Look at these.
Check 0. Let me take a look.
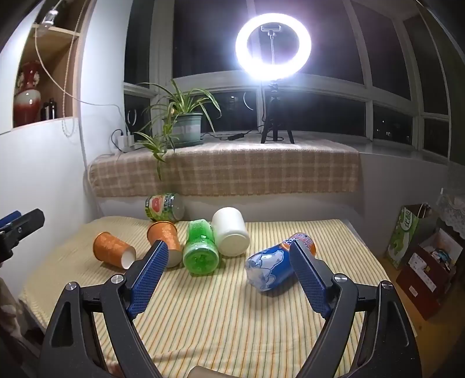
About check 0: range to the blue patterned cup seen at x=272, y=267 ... 24.8 cm
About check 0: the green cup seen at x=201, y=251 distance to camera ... 29.2 cm
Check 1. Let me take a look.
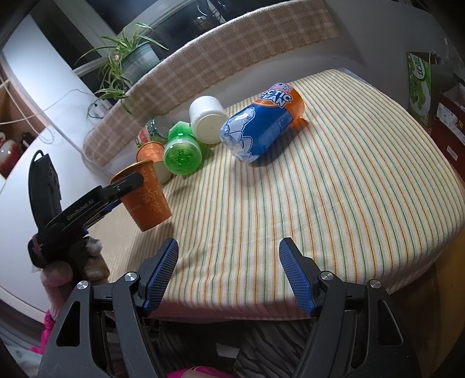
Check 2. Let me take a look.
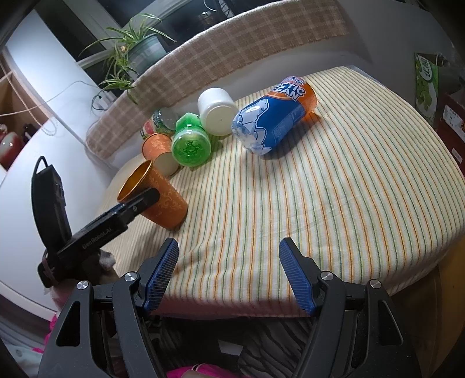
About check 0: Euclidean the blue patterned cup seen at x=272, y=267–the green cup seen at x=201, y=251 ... 12.2 cm
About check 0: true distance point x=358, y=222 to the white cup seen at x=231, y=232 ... 48.4 cm
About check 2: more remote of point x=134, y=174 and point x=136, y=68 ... point x=136, y=68
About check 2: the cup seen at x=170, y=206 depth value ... 22.1 cm
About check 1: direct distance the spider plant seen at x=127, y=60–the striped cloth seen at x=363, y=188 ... 68.2 cm
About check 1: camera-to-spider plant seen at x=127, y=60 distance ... 39.9 cm
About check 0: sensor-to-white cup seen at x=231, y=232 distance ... 33.3 cm
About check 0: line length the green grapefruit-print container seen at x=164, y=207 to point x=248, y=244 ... 25.4 cm
